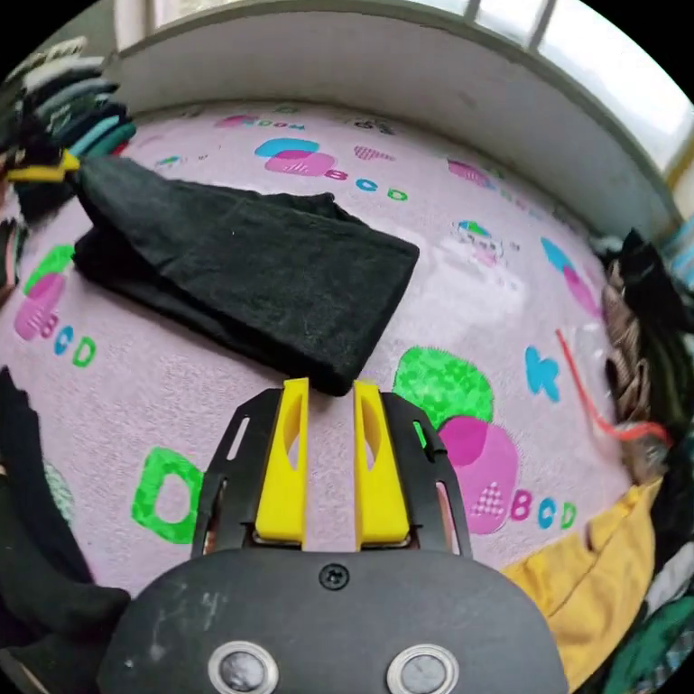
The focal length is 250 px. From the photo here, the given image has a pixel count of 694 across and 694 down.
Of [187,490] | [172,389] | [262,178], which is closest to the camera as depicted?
[187,490]

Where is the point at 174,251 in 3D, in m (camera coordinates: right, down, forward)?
(-0.275, -0.164, 0.344)

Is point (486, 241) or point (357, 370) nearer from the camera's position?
point (357, 370)

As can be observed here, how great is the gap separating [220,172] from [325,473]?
0.715 meters

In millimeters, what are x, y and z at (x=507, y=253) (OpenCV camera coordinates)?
(408, -249, 561)

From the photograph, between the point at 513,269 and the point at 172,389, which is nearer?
the point at 172,389

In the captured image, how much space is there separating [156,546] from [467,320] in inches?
23.02

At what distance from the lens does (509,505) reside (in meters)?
0.300

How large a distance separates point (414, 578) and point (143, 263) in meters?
0.496

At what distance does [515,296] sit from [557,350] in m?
0.153

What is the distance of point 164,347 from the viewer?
308 millimetres

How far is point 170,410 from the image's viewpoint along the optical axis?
27.4 cm

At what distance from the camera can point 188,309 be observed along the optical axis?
0.315 metres

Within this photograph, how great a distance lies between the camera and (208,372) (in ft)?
1.002

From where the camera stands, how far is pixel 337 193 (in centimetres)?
52.8

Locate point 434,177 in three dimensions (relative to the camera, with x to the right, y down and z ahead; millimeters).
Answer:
(266, -520, 664)

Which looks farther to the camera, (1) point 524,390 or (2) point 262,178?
(2) point 262,178

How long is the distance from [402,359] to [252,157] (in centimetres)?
67.4

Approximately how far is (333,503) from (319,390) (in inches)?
5.62

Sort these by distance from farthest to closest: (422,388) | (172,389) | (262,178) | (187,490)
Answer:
(262,178), (422,388), (172,389), (187,490)

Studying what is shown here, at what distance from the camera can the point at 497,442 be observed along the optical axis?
0.340m

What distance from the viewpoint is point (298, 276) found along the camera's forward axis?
0.355m

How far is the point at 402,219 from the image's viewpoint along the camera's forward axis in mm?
521
